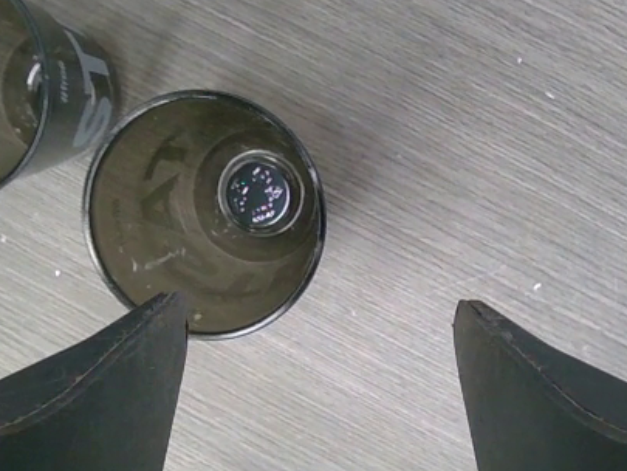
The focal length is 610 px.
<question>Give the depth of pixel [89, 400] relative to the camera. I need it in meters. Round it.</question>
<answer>I'd say 0.09 m.</answer>
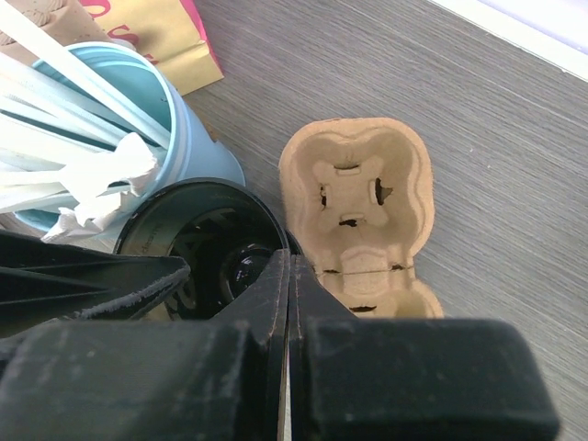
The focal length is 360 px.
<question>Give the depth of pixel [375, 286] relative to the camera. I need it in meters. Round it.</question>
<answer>I'd say 0.26 m.</answer>
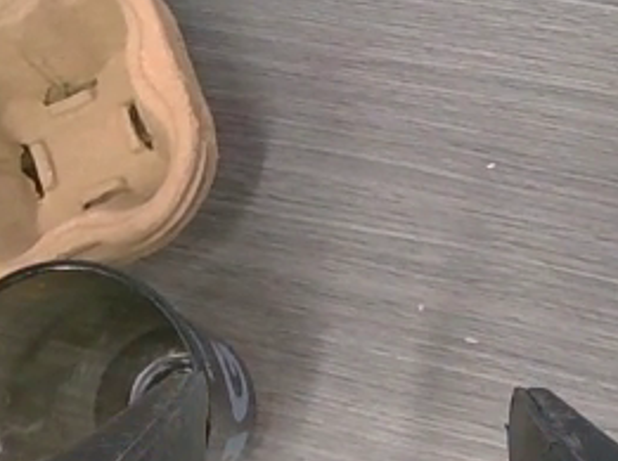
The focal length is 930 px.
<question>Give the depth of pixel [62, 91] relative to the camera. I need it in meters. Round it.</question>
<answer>I'd say 0.36 m.</answer>
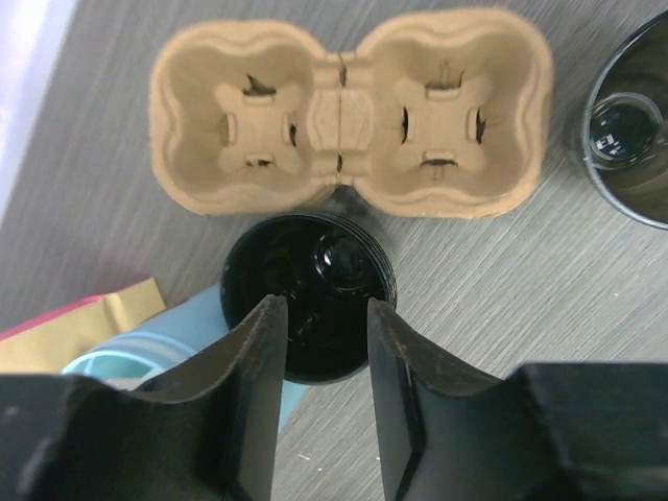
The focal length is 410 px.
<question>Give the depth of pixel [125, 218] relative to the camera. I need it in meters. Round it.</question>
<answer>I'd say 0.36 m.</answer>
